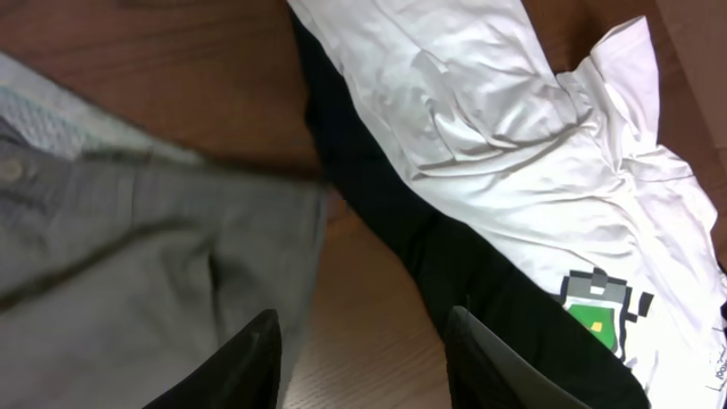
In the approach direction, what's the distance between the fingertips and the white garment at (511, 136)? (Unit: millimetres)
266
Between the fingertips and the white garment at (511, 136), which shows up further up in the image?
the white garment at (511, 136)
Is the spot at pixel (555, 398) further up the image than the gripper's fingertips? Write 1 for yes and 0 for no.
0
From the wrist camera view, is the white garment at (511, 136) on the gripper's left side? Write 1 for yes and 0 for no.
0
